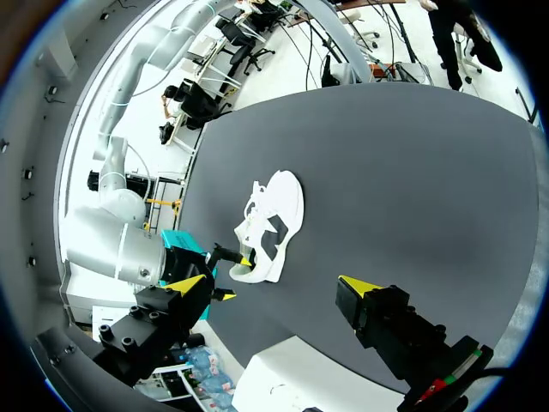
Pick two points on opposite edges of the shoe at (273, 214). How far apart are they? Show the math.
Actual size ≈ 29.0 cm
Endpoints: (245, 281), (291, 173)
Size in pixels = √((291 − 245)² + (281 − 173)²) = 117 px
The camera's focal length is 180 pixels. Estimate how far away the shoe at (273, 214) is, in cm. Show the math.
Depth = focal length × actual size ÷ size in pixels = 180 × 29.0 ÷ 117 = 44.6 cm
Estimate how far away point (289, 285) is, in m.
0.424
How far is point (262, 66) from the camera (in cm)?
228.1
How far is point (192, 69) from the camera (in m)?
2.390
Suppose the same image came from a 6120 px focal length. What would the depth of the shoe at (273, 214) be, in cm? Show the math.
Depth = focal length × actual size ÷ size in pixels = 6120 × 29.0 ÷ 117 = 1516.9 cm
